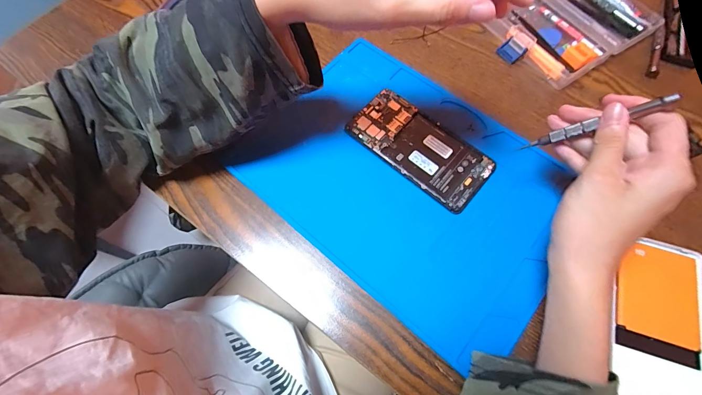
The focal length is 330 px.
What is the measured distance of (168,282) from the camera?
1.795 ft

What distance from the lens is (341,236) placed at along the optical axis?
0.33 metres

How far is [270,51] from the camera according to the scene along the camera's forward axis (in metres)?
0.24

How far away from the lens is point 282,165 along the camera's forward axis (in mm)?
343

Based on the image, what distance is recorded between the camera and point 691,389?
265 millimetres

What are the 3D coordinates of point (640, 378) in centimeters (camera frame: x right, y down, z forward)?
(23.8, 14.9, 27.2)

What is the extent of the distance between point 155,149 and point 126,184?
54 mm

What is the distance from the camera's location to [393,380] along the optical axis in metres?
0.27

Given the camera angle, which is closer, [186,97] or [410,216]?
[186,97]

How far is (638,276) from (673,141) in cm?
15.0

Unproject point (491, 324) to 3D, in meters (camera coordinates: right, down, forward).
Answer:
(0.121, 0.109, 0.284)

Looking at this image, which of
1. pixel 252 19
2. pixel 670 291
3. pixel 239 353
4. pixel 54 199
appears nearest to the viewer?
pixel 252 19

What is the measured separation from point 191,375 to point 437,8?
0.40 meters

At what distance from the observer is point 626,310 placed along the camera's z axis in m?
0.29

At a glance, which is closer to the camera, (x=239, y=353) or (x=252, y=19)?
(x=252, y=19)

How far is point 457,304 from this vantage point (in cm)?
29.7

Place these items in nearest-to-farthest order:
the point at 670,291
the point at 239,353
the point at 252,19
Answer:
the point at 252,19 → the point at 670,291 → the point at 239,353

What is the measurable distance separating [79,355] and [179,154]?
170 mm

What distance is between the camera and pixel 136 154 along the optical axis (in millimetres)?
300

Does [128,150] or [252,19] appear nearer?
[252,19]

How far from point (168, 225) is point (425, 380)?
105.0 cm

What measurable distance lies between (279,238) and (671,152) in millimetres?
297

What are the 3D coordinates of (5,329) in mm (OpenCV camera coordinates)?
(-218, 83, 209)
